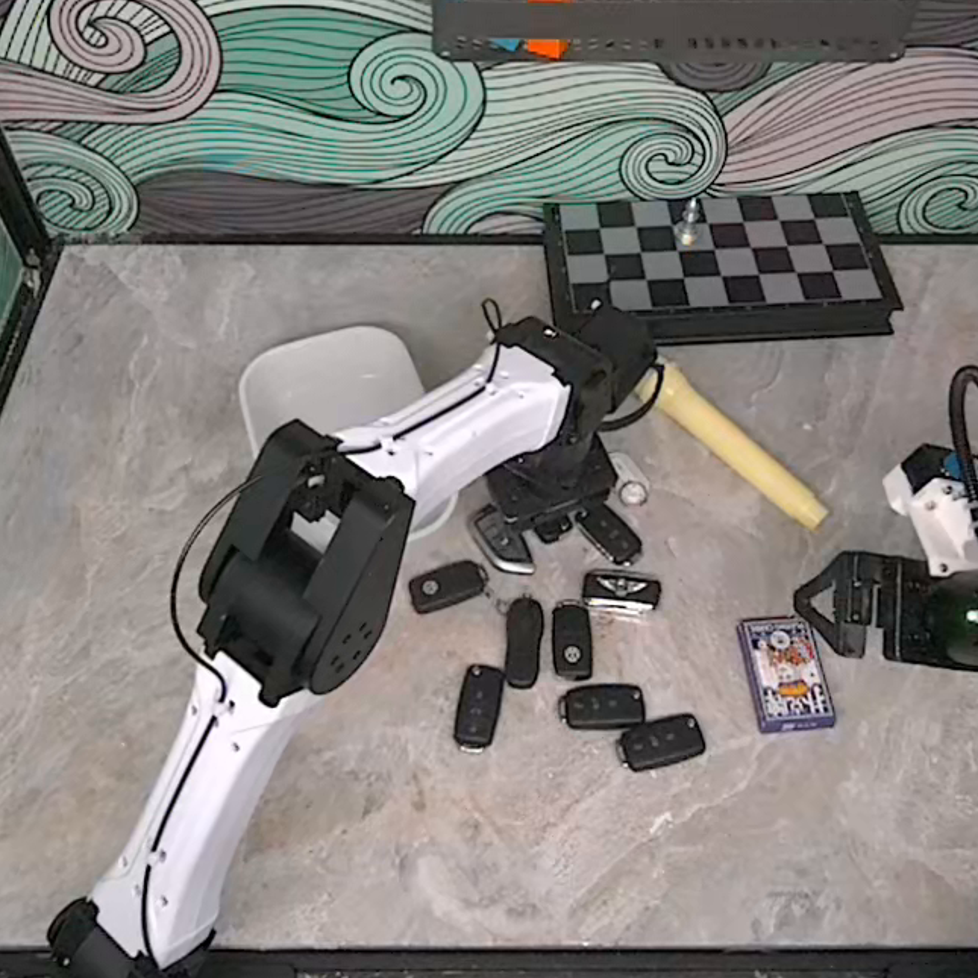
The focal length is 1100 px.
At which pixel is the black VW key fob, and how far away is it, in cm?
(461, 581), 95.9 cm
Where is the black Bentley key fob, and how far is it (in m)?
(605, 589), 0.952 m
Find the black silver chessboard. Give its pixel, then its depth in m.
(654, 269), 1.164 m
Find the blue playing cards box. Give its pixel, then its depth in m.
(781, 654), 0.903 m
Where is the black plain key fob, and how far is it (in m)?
(525, 616), 0.936 m
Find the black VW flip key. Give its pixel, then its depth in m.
(575, 636), 0.925 m
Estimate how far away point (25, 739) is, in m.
0.880
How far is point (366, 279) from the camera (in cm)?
120.6
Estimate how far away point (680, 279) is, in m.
1.150
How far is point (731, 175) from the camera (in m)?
1.213
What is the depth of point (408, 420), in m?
0.645
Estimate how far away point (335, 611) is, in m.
0.580
